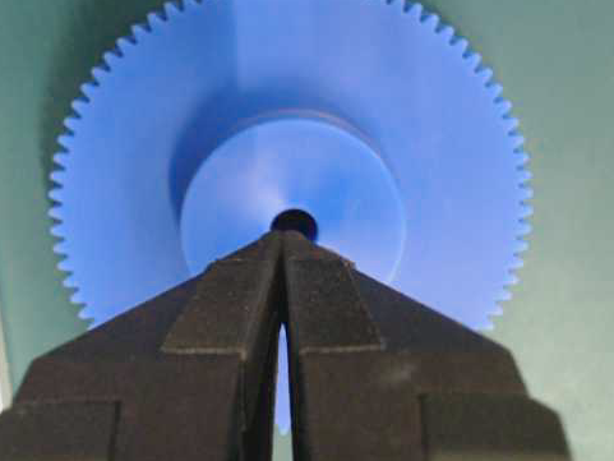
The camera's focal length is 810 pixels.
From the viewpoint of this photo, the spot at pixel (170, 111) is 20.9 cm away.
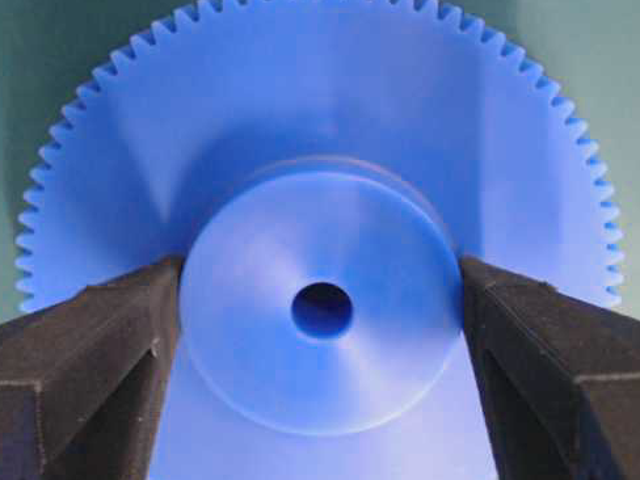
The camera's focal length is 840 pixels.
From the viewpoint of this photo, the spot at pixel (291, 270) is 15.3 cm away.
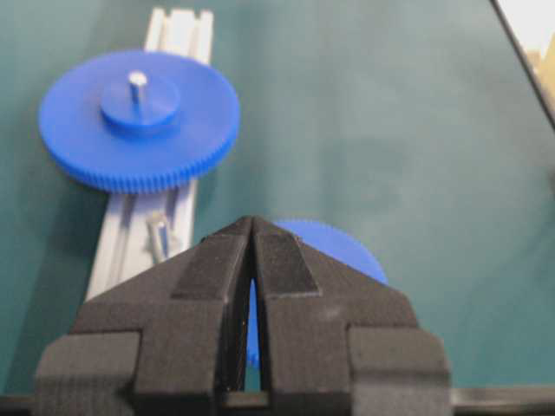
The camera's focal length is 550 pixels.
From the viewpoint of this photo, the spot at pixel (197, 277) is 10.9 cm away.
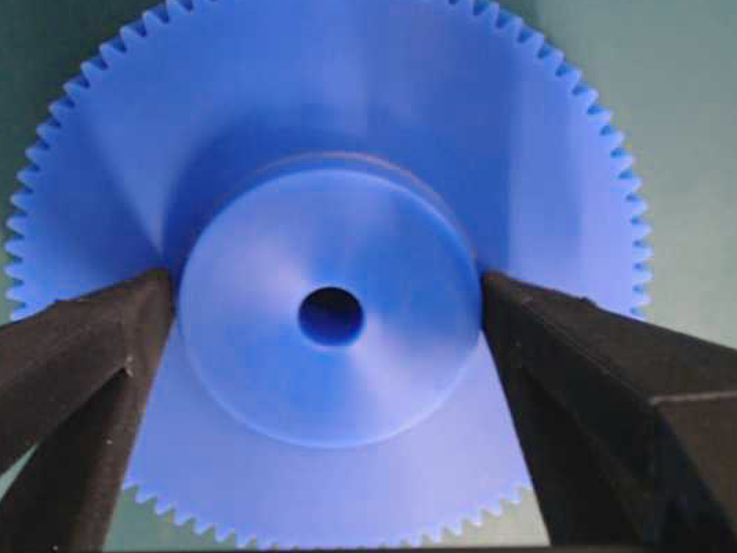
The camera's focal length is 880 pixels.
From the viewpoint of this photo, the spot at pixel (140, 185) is 16.7 cm away.
